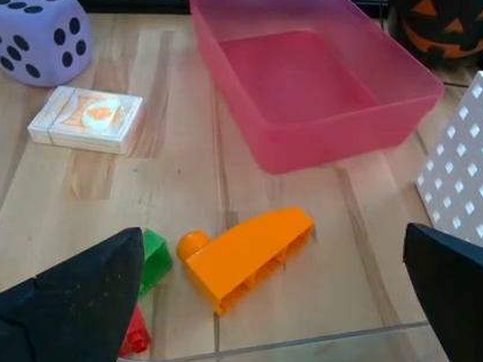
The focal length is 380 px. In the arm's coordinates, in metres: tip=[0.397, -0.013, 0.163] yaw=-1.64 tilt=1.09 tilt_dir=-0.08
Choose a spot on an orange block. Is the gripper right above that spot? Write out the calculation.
Orange block: pixel (243, 255)
Going straight down, the gripper lands: below the picture
Offset right in the picture ≈ -0.012 m
Offset up in the picture ≈ 0.083 m
Picture right, in the arm's axes = (cos(yaw), sin(yaw)) = (cos(-1.64), sin(-1.64)) = (-0.069, -0.998)
Picture up, in the arm's axes = (-sin(yaw), cos(yaw)) = (0.998, -0.069)
Move = offset right * picture right + offset up * picture up = -0.012 * (-0.069, -0.998) + 0.083 * (0.998, -0.069) = (0.084, 0.006) m
Goal = tip + move = (0.397, -0.013) + (0.084, 0.006) = (0.481, -0.007) m
Length of the move = sqrt(0.084^2 + 0.006^2) = 0.084 m
Lined up (within 0.02 m)? 0.084 >= 0.02, so no
